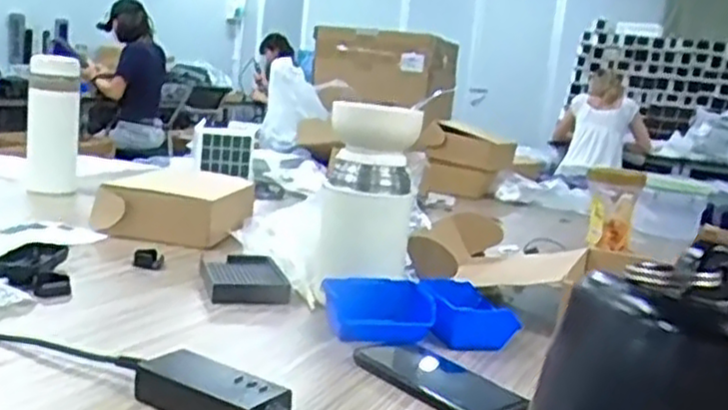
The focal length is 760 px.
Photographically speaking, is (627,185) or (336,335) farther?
(627,185)

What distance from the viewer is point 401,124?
0.880 meters

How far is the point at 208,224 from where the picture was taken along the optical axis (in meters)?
1.166

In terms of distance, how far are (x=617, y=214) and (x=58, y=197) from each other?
3.518ft

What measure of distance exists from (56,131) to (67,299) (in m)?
0.755

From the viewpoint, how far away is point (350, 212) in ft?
2.978

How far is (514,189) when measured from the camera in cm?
226.7

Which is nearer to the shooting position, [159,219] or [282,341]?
[282,341]

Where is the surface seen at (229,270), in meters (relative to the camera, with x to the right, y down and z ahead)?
(-0.180, 0.088, 1.024)

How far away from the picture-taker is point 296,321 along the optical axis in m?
0.873

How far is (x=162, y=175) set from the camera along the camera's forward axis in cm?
176.2

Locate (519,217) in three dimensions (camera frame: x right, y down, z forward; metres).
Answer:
(0.417, 0.035, 2.036)

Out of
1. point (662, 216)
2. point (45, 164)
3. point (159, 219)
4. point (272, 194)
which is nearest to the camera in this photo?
point (159, 219)

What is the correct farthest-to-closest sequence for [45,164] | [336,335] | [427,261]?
[45,164] > [427,261] > [336,335]

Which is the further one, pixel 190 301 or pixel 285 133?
pixel 285 133

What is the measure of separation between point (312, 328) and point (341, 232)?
132mm

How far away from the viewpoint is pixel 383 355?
0.827 metres

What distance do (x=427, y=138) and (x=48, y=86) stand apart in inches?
43.83

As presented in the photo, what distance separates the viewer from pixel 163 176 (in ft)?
5.743

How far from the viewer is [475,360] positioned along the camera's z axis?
0.813 metres

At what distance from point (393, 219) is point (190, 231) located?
388 mm

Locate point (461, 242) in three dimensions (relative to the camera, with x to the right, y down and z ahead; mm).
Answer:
(149, 58, 1161)

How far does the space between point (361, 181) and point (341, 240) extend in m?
0.079
